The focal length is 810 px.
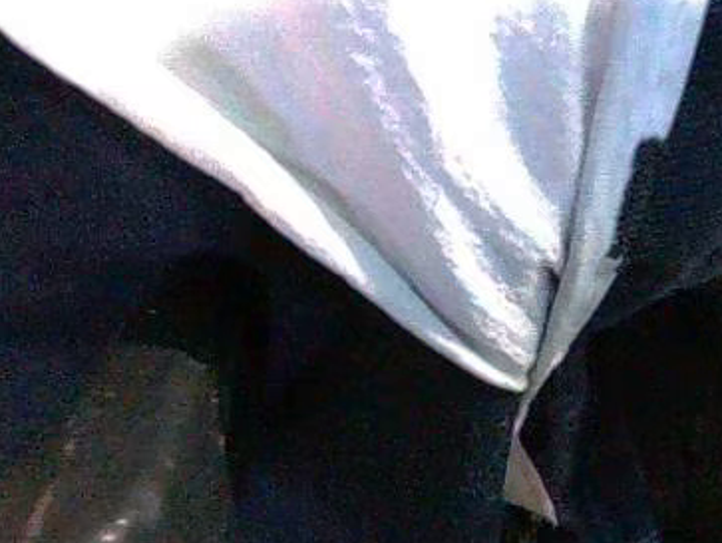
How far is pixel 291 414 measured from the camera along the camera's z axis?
0.318 ft

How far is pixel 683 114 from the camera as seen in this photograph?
0.202ft

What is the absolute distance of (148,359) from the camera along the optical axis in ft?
0.252

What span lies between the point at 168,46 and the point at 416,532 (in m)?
0.061

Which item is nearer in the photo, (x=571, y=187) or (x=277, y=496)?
(x=571, y=187)

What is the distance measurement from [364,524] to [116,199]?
4.9 cm

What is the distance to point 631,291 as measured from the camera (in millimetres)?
68

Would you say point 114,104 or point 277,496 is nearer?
point 114,104

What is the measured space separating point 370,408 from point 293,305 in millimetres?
15

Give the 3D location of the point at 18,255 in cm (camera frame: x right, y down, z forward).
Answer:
(-4.3, -0.2, 10.2)

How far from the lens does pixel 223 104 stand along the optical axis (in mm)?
67

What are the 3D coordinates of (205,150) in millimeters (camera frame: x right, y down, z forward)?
(-13, -10, 67)

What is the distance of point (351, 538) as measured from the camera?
100 mm

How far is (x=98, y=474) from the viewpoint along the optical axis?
62 millimetres

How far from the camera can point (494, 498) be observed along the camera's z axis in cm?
8.9

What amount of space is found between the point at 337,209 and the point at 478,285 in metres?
0.014

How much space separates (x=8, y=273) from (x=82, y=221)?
0.58 inches

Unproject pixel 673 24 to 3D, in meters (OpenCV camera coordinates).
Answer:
(0.024, -0.019, 0.060)

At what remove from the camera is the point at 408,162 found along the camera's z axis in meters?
0.062

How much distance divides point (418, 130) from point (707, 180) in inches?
0.91

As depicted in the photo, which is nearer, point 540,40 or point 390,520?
point 540,40
